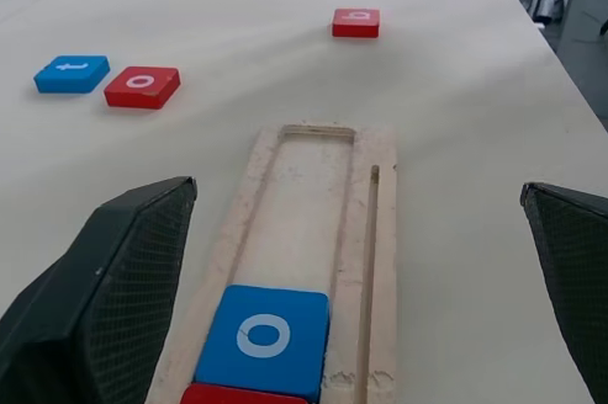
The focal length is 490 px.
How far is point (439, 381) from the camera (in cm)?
12.6
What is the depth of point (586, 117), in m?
0.234
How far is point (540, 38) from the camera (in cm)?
30.9
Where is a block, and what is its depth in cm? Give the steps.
Position in the image: (265, 344)
Endpoints: (210, 329), (324, 349)
Size in pixels = sqrt((324 - 210)^2 + (349 - 329)^2) = 116 px
Physical size: about 3.0 cm
Distance = focal length * physical size / size in pixels = 490 * 3.0 / 116 = 12.7 cm
